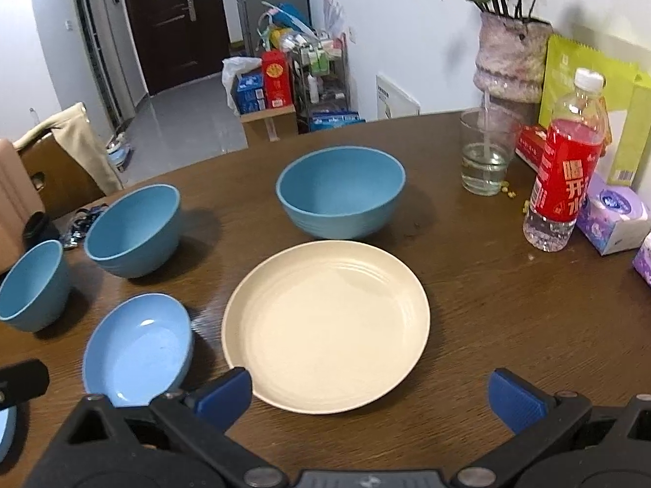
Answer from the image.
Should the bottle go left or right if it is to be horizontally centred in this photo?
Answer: left
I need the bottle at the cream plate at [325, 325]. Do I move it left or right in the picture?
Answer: left
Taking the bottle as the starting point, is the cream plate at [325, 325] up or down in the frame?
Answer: down
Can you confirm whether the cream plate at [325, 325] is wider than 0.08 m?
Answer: yes
